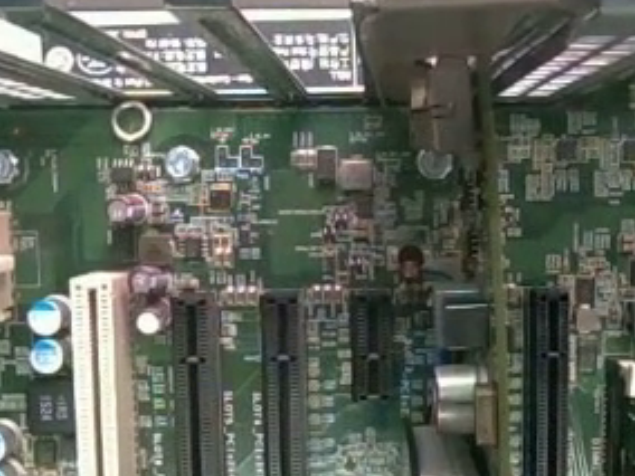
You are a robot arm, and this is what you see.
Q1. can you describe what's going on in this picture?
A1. it's a close view of the inside of a computer, showing a green circuit board covered in small components. several expansion slots run along the lower part, and a card seen edge-on stands upright right of center. the metal frame of the case runs across the top, with a printed label visible through the gaps.

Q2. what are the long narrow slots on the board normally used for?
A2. they're for plugging expansion cards into the computer.

Q3. Roughly how far is the spot at pixel (354,166) from the green motherboard at (280,233) in the actual scene in centimeters? Just the number.
A3. 2.4

Q4. The green motherboard at (280,233) is how far from the camera in centimeters? Just the number.
A4. 21.0

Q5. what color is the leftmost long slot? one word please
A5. white

Q6. In this picture, how far from the camera is the spot at pixel (150,387) in centimeters? Just the number.
A6. 21.4

